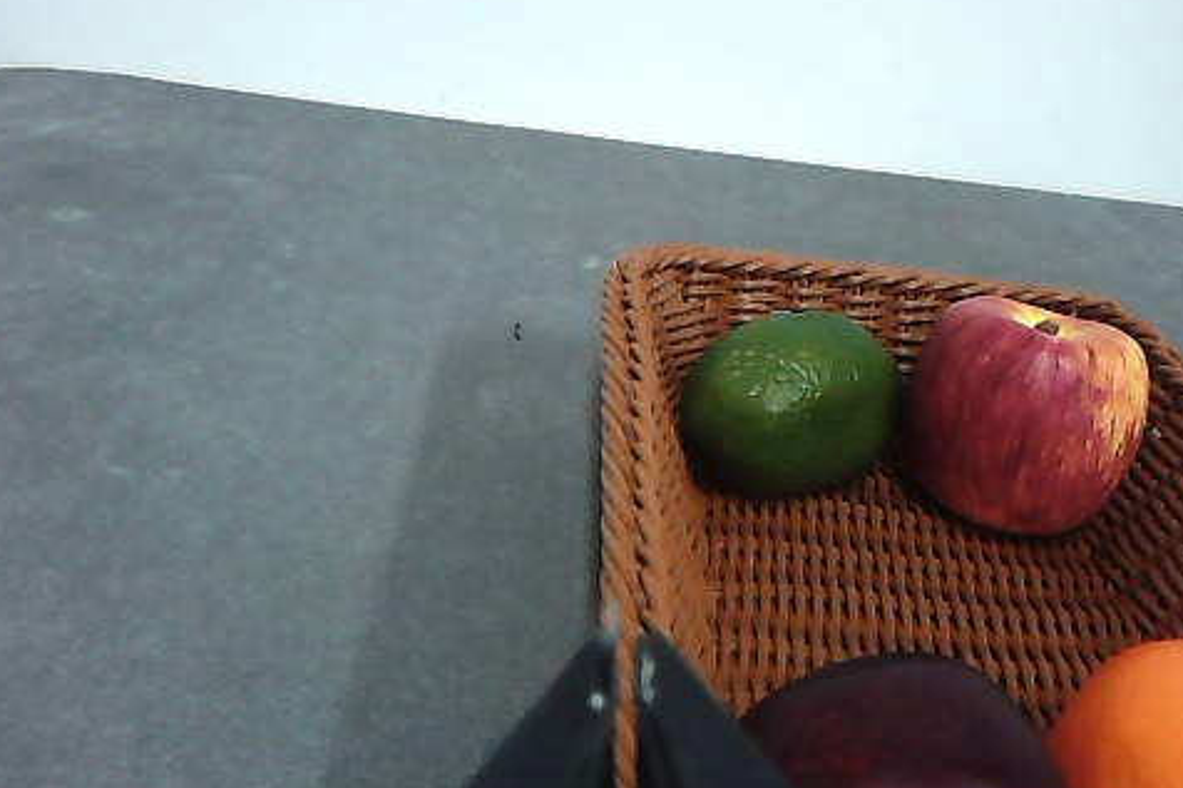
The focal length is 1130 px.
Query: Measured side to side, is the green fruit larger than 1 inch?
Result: yep
